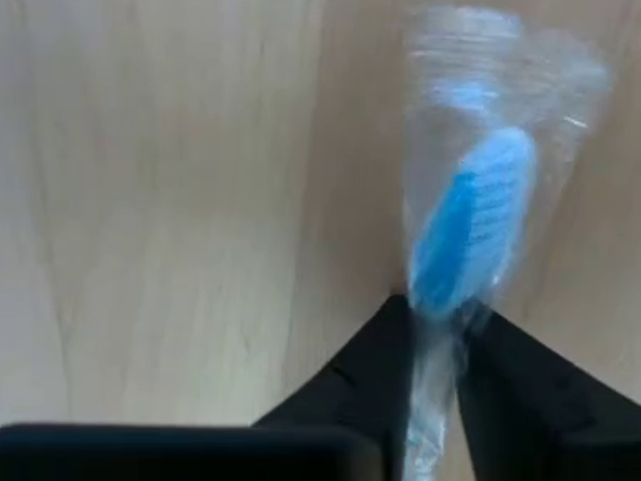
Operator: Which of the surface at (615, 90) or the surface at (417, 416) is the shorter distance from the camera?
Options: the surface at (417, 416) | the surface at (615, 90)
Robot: the surface at (615, 90)
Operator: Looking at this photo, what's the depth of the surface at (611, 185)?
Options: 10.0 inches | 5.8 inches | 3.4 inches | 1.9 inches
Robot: 3.4 inches
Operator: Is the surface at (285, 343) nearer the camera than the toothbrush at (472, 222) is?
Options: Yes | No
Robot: No
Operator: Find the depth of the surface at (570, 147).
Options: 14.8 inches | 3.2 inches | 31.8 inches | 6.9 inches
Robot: 3.2 inches
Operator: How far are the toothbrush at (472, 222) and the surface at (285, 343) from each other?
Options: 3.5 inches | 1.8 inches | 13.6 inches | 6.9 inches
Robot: 1.8 inches
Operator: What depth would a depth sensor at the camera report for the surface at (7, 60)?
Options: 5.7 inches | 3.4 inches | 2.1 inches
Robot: 3.4 inches
